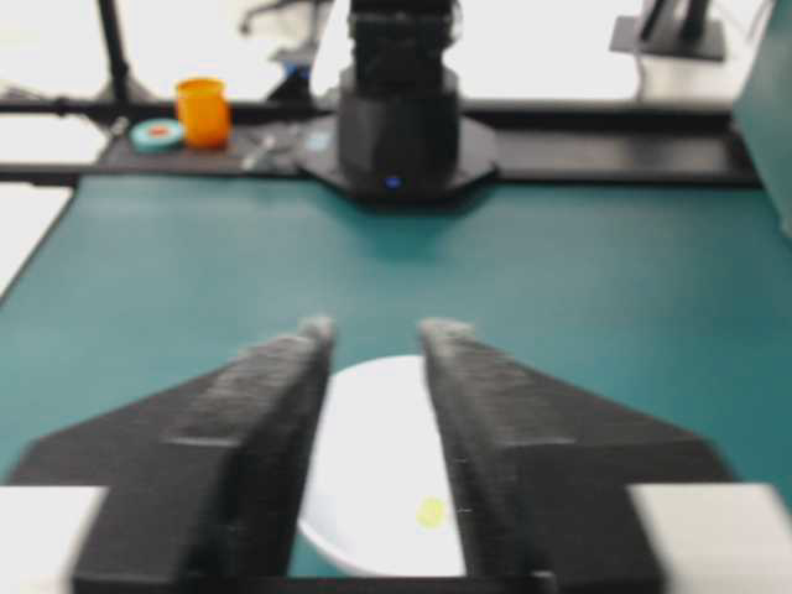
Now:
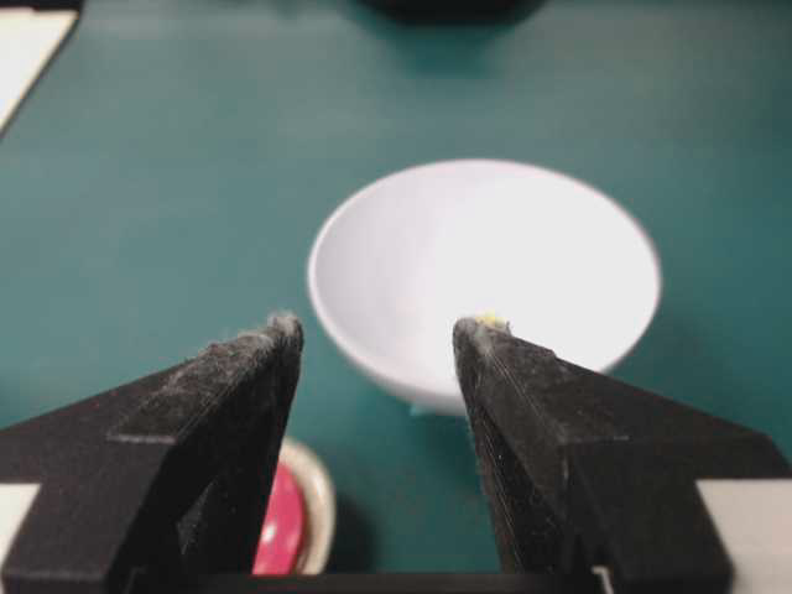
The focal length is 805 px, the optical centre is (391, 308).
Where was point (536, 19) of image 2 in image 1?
[485, 212]
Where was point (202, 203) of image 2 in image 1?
[184, 380]
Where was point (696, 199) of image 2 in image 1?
[619, 387]
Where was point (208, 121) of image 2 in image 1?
[191, 301]
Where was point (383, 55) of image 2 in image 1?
[349, 241]
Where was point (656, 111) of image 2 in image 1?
[587, 303]
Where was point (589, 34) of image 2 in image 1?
[530, 227]
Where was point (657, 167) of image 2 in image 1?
[587, 355]
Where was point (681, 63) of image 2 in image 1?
[609, 258]
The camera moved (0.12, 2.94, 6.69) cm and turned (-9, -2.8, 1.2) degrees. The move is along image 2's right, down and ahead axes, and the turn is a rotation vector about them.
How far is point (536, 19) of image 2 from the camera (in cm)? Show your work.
In image 1: (485, 212)
Lens distortion: small
With the camera's turn undone = (485, 212) rotated by (9, 2.8, -1.2) degrees = (525, 77)
Disparity in y = 77 − 19 = 58 px
Pixels from centre = 77 − 308 = -231 px
Depth = (focal length × move down − pixels from centre × move ahead) ÷ disparity = (805 × 2.94 − (-231) × 6.69) ÷ 58 = (2366.7 − (-1545.39)) ÷ 58 = 3912.09 ÷ 58 = 67.4 cm
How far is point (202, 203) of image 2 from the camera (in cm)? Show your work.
In image 1: (184, 380)
Lens distortion: small
With the camera's turn undone = (184, 380) rotated by (9, 2.8, -1.2) degrees = (226, 257)
Disparity in y = 257 − 203 = 54 px
Pixels from centre = 257 − 308 = -51 px
Depth = (focal length × move down − pixels from centre × move ahead) ÷ disparity = (805 × 2.94 − (-51) × 6.69) ÷ 54 = (2366.7 − (-341.19)) ÷ 54 = 2707.89 ÷ 54 = 50.1 cm
